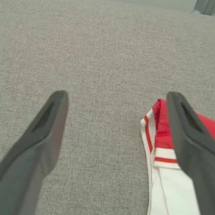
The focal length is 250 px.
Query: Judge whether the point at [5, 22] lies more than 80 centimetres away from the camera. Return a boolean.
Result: False
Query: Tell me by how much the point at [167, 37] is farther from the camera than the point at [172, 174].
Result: Along the depth axis, the point at [167, 37] lies beyond the point at [172, 174] by 14.6 centimetres.
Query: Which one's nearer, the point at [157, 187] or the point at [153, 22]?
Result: For the point at [157, 187] versus the point at [153, 22], closer to the camera is the point at [157, 187].
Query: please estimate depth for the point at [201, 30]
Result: The distance from the camera to the point at [201, 30] is 39.7 centimetres.
